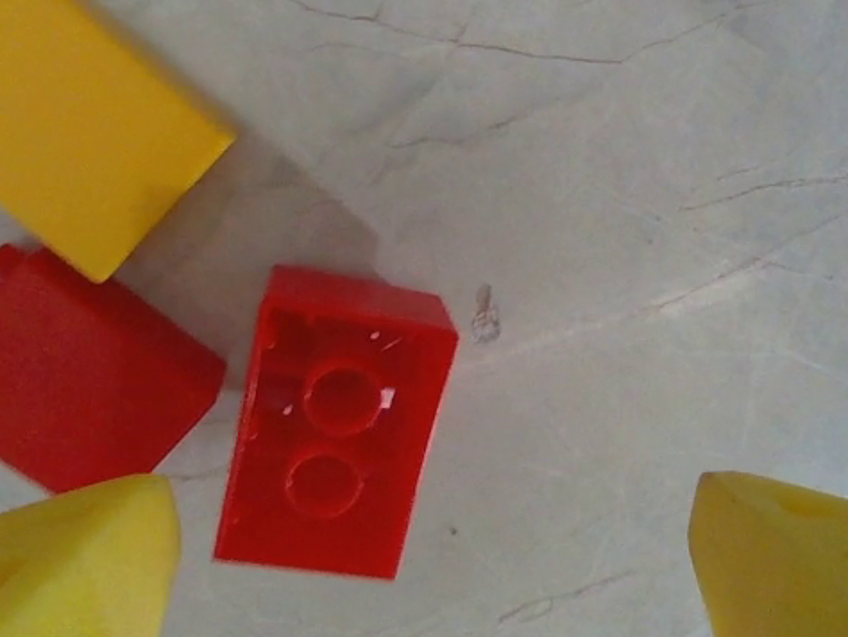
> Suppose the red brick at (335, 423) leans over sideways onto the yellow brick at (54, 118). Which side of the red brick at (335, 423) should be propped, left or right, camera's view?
left
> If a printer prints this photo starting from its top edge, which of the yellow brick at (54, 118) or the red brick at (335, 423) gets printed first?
the yellow brick
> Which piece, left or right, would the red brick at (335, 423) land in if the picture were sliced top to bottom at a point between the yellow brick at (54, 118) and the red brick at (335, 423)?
right
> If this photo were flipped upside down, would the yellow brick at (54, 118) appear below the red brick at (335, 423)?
yes
